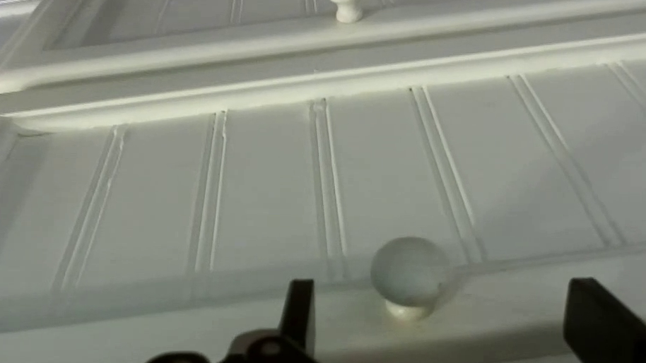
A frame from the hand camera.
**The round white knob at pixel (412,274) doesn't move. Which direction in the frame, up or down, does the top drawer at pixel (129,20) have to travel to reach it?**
Down

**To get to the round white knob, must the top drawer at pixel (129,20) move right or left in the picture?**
Right

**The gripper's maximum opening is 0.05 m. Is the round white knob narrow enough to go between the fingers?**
Yes

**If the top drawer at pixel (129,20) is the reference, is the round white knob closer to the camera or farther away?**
Closer

